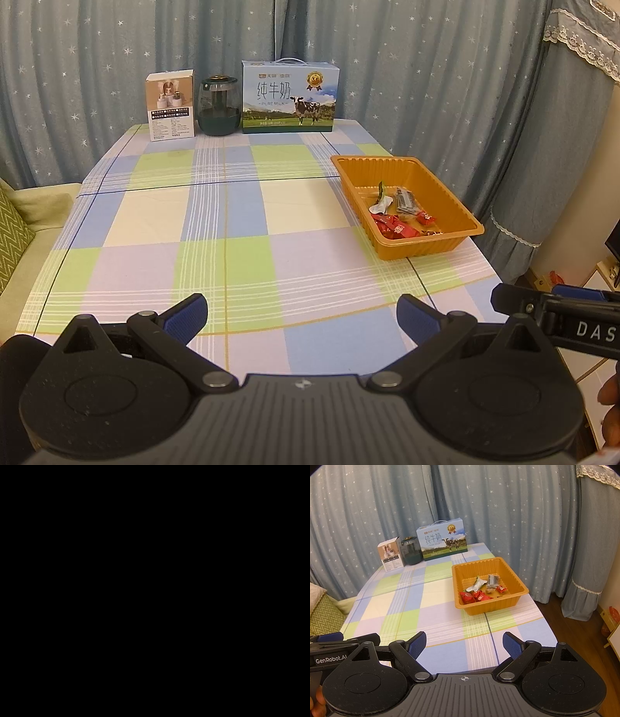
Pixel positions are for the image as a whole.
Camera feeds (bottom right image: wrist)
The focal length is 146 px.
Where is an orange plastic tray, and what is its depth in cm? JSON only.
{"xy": [517, 579], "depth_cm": 45.1}
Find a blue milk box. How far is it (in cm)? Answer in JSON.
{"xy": [443, 544], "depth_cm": 82.2}
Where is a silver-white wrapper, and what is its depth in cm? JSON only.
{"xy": [477, 585], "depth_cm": 53.3}
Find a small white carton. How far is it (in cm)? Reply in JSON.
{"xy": [390, 559], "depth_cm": 80.9}
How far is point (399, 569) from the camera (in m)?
0.839
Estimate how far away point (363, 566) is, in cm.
102.2
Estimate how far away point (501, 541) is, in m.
1.056
